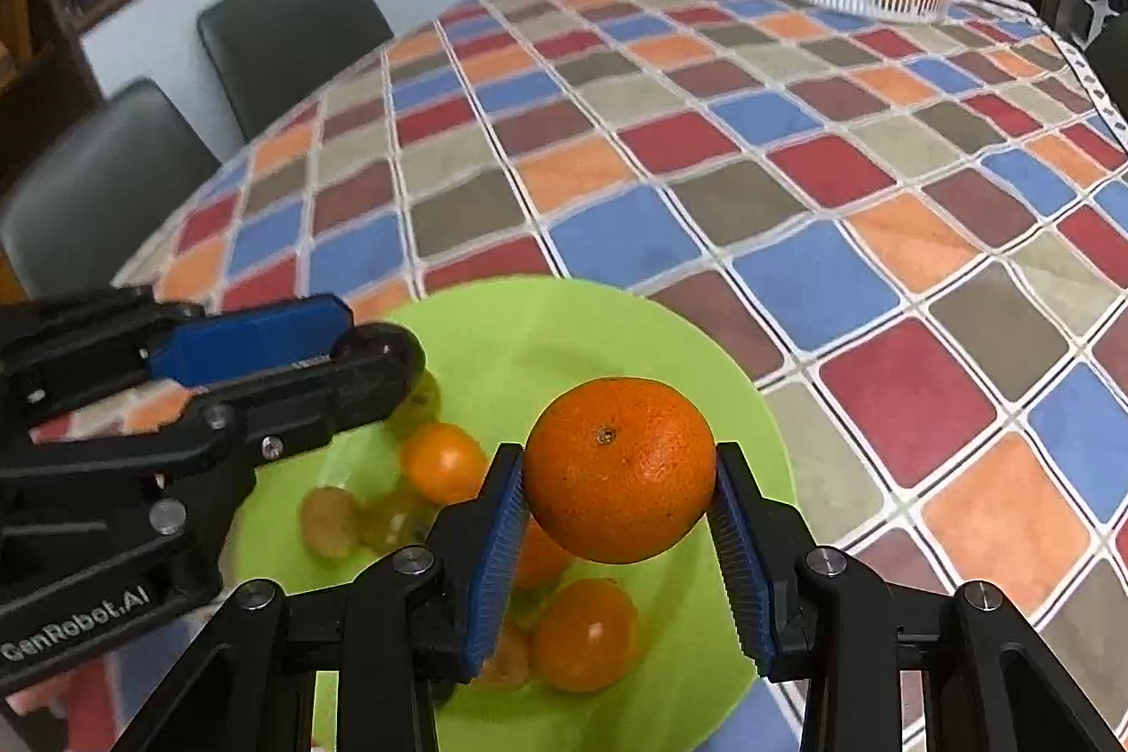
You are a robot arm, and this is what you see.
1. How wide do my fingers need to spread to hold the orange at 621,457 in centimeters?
About 4 centimeters.
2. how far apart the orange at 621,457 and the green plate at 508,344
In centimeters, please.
About 15 centimeters.
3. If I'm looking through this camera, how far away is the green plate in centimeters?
About 24 centimeters.
